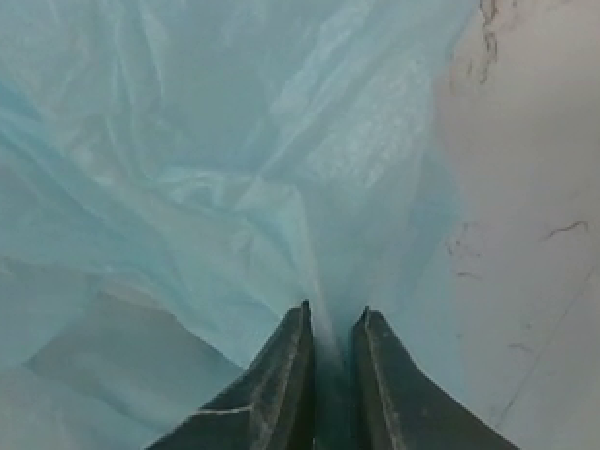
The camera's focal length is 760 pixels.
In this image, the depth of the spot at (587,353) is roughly 20.6 cm.
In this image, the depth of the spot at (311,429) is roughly 12.7 cm.
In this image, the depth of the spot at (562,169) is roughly 21.3 cm.
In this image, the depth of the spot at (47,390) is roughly 28.2 cm.
